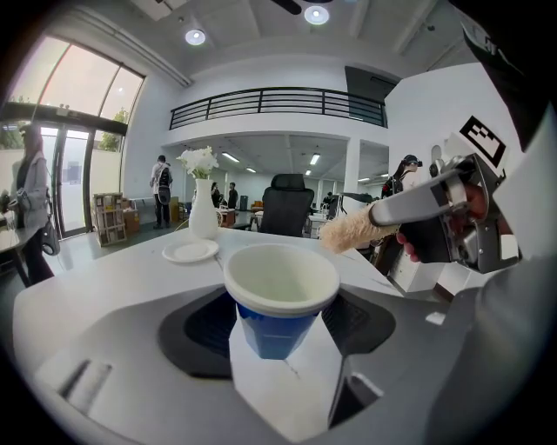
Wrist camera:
When the surface at [303, 216] and the surface at [300, 149] are compared by camera distance, the farther is the surface at [300, 149].
Out of the surface at [276, 166] and the surface at [362, 130], the one further from the camera is the surface at [276, 166].
Judging by eye, the surface at [198, 276] is 23 cm from the camera.
The surface at [222, 134] has a depth from the camera of 271 cm.
From where the picture was taken, the surface at [200, 122] is about 269 cm away.
The Euclidean distance from the surface at [276, 166] to the surface at [300, 149] measures 155 cm.
